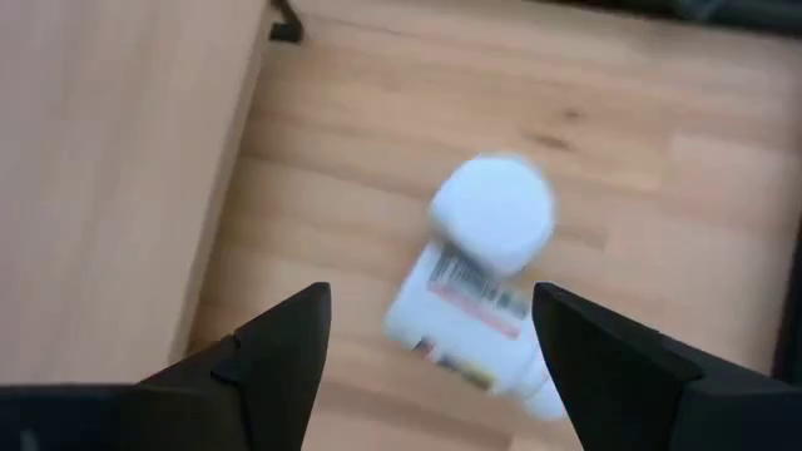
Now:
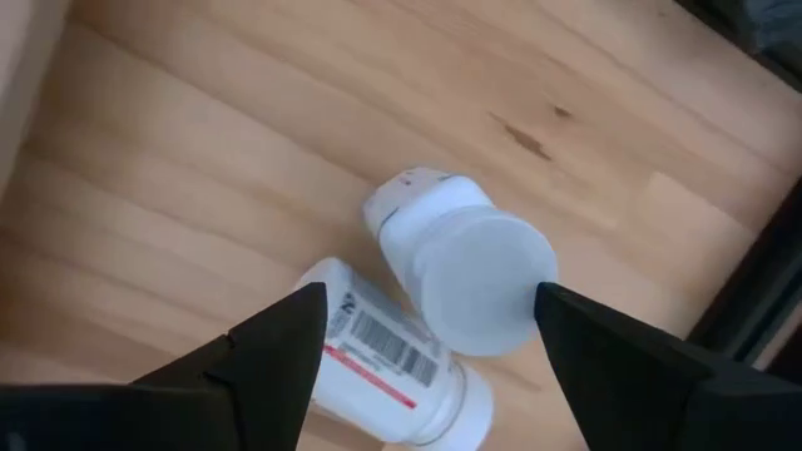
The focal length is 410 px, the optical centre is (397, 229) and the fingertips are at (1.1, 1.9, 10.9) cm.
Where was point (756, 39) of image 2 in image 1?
[697, 15]
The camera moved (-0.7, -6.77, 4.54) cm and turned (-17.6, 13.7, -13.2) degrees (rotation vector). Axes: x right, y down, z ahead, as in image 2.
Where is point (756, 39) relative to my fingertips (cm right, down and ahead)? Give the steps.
In image 1: (697, 15)
Lens distortion: small
Corrected for the turn = (697, 15) rotated by (17.6, -13.7, 13.2) degrees = (661, -52)
Shift in x = 661 − 756 = -95 px
Pixels from centre = 661 − 397 = 264 px
Depth = (focal length × move right − pixels from centre × move ahead) / shift = (410 × (-0.7) − 264 × 4.54) / (-95) = (-287 − 1198.56) / (-95) = -1485.56 / (-95) = 15.6 cm
Right of the camera ≈ 13.8 cm
Down from the camera ≈ -7.4 cm
From the fingertips = (right, down, depth) − fingertips = (13.8, -7.4, 15.6) − (1.1, 1.9, 10.9) = (12.7, -9.3, 4.7) cm
Is that point where the fingertips would close? no
